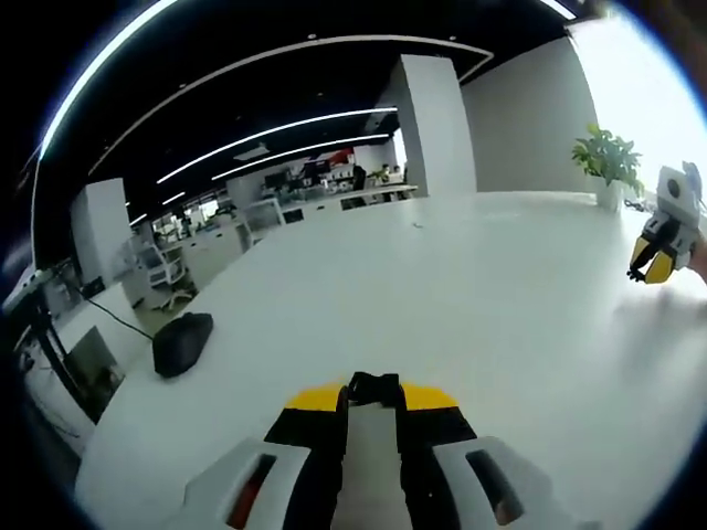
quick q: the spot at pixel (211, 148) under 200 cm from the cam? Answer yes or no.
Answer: no
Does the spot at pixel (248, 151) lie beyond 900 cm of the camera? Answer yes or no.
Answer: no
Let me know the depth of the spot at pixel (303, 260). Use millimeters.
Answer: About 414 mm.
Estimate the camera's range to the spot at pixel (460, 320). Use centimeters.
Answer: It's about 17.9 cm away.
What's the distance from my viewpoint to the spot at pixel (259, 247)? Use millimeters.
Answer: 618 mm, roughly.
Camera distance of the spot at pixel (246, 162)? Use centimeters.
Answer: That's 459.9 cm.
